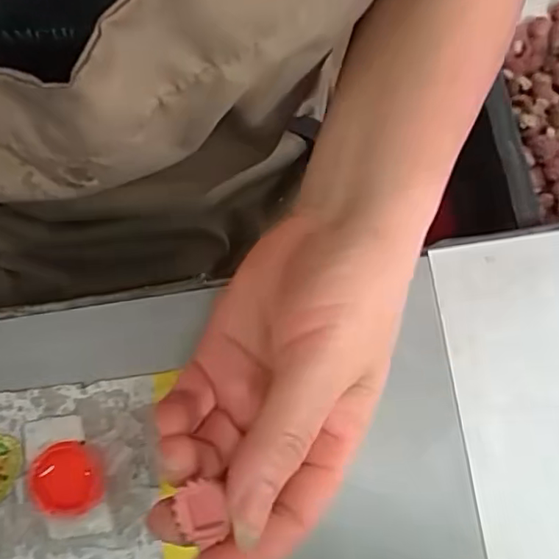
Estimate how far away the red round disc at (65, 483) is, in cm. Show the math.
Edges: (26, 480), (104, 480)
Physical size ~ 3.3 cm
Apparent size = 104 - 26 = 78 px
Focal length ~ 550 px
Distance from the camera = focal length * physical size / apparent size = 550 * 3.3 / 78 = 23.3 cm
